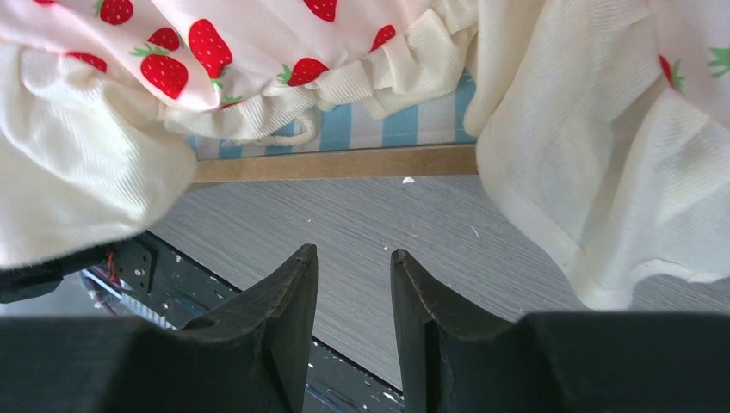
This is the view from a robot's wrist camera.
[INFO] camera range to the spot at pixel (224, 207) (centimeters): 38.9
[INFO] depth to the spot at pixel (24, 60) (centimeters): 12.5
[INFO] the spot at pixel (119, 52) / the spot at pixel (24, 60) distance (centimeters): 3.0
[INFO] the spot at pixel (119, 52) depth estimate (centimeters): 12.9
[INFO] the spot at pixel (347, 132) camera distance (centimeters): 21.2
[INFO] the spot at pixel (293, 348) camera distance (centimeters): 9.2
